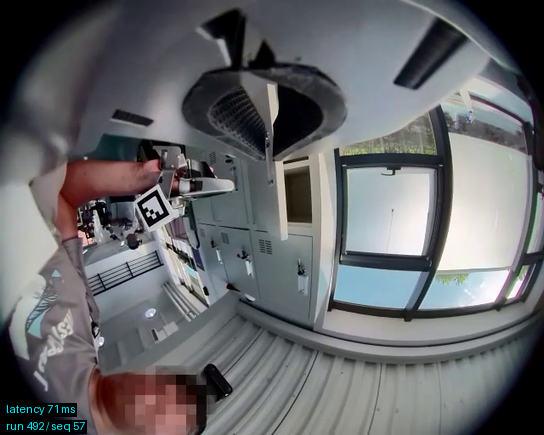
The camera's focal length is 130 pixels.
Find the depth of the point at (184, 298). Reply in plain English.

From the viewpoint of this photo, the point at (184, 298) is 168.5 inches away.

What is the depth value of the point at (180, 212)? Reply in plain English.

The point at (180, 212) sits 9.7 inches from the camera.

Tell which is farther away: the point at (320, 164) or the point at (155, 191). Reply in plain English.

Between the point at (320, 164) and the point at (155, 191), the more distant from the lens is the point at (320, 164).

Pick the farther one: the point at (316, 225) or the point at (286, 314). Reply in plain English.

Looking at the point at (316, 225) and the point at (286, 314), the one further back is the point at (286, 314).

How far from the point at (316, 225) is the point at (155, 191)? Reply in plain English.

The point at (155, 191) and the point at (316, 225) are 16.5 inches apart.

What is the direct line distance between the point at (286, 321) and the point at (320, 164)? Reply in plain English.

Measured point to point, the point at (286, 321) and the point at (320, 164) are 66.2 inches apart.

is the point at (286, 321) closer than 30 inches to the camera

No

